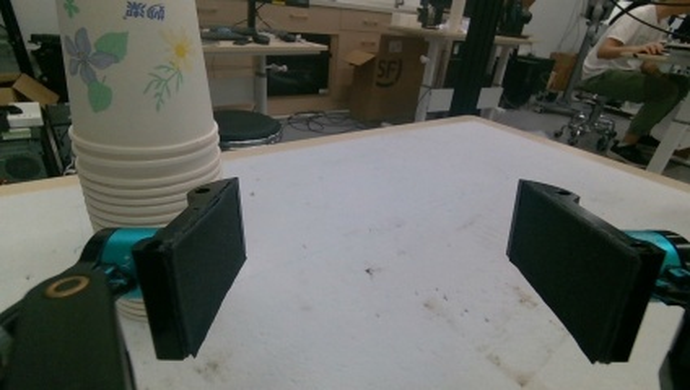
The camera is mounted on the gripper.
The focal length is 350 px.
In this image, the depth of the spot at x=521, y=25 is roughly 346 cm.
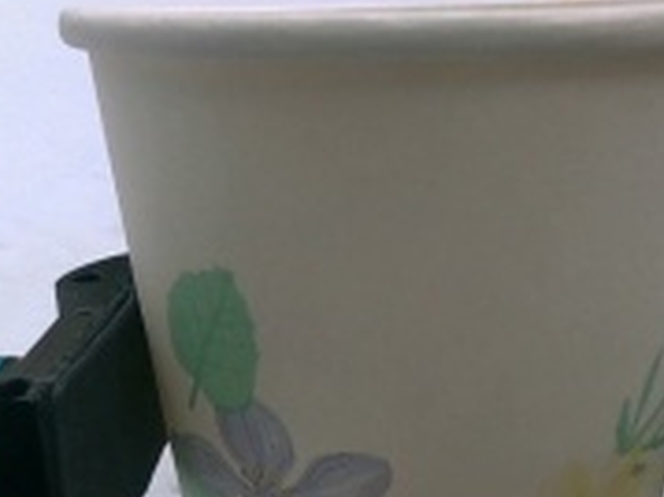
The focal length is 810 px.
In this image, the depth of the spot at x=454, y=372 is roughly 7 cm.
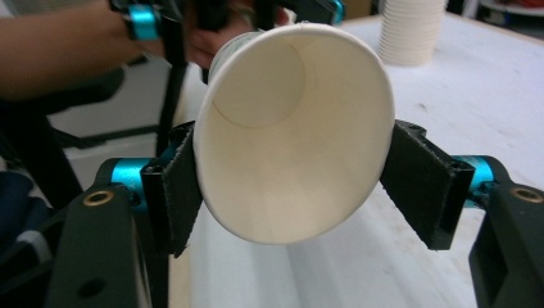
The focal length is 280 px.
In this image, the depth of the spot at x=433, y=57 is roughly 40 cm.
